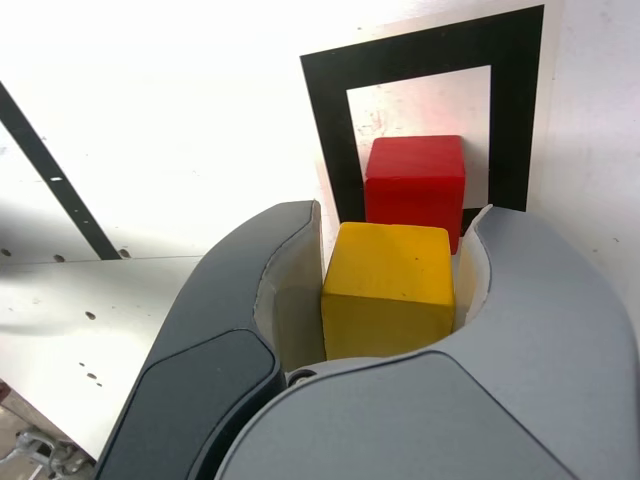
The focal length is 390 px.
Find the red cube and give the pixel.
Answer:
(416, 189)

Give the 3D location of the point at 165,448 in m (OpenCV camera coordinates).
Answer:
(-0.023, 0.032, 0.059)

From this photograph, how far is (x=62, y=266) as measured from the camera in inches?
12.12

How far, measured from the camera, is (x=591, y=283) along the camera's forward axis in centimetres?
7.3

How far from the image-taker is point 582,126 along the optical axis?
0.167 metres

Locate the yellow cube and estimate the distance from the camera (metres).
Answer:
(388, 288), 0.114 metres

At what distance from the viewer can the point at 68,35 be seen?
7.47 inches

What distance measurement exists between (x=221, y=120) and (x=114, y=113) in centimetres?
6.3

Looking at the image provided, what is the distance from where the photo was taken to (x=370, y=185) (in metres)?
0.160

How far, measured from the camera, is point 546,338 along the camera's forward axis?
0.208 feet

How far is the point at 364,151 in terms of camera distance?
0.195 metres

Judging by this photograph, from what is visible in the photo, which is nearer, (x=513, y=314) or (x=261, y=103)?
(x=513, y=314)

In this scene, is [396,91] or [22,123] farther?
[22,123]

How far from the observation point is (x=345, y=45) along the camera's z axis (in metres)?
0.167

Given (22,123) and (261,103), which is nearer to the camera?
(261,103)

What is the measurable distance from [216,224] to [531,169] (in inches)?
7.00

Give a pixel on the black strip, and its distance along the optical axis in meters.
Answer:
(54, 181), 0.252 meters

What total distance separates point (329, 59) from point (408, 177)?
0.214 feet

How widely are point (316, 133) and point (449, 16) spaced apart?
0.076 meters

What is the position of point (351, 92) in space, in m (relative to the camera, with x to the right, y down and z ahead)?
(0.016, -0.068, 0.179)
